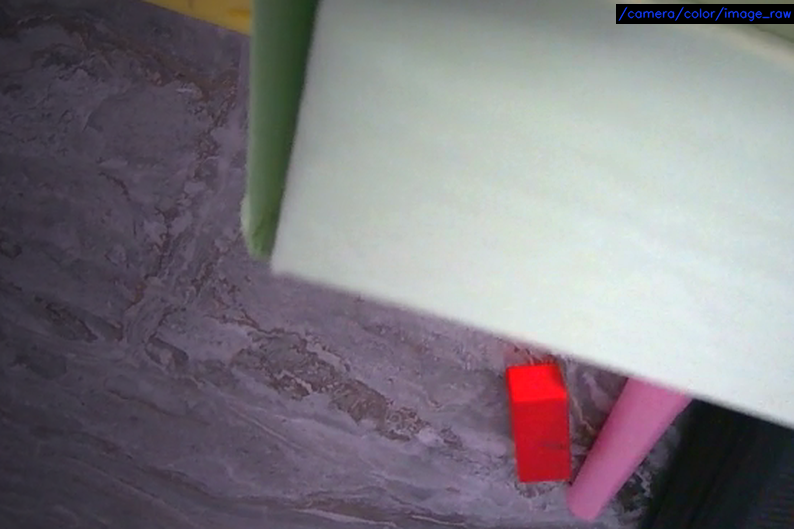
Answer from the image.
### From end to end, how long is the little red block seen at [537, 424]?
approximately 6.6 centimetres

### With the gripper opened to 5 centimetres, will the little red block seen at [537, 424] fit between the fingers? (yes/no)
yes

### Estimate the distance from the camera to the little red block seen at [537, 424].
approximately 30.2 centimetres

